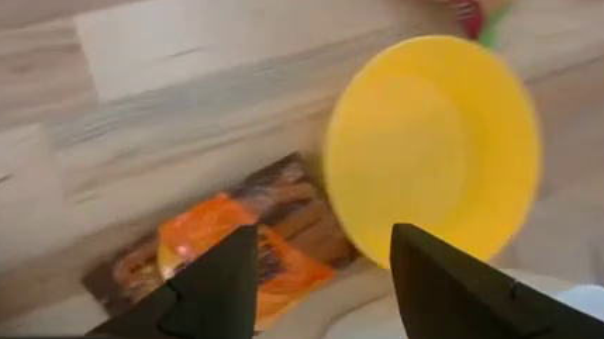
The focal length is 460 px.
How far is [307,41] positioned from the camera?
25.2 centimetres

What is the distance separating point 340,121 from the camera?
0.208 meters

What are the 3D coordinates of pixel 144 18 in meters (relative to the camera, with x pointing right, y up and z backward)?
(-0.080, 0.076, -0.227)

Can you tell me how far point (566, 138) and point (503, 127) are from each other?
0.292 feet

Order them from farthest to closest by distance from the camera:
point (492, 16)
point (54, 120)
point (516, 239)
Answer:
point (516, 239), point (492, 16), point (54, 120)

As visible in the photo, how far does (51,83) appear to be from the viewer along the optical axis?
216mm

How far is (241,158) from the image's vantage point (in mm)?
245

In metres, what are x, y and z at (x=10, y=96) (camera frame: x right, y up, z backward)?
(-0.138, 0.035, -0.211)

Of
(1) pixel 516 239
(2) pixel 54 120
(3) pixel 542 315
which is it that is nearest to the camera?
(3) pixel 542 315

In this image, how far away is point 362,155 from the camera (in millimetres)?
244

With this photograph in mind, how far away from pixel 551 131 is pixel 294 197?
0.605 feet

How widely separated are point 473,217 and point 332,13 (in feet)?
0.459

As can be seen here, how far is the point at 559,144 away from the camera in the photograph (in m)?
0.308

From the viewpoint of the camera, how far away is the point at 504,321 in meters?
0.063

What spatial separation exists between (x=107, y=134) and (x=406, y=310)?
0.181 meters

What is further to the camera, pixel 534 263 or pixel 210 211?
pixel 534 263

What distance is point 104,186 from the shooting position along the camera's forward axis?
225mm

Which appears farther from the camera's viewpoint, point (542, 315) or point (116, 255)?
point (116, 255)

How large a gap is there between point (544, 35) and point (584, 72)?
42mm

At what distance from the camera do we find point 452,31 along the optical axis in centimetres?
27.9

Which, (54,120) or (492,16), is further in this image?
(492,16)

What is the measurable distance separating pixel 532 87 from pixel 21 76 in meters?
0.297

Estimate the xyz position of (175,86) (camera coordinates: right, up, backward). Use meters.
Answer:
(-0.065, 0.043, -0.233)
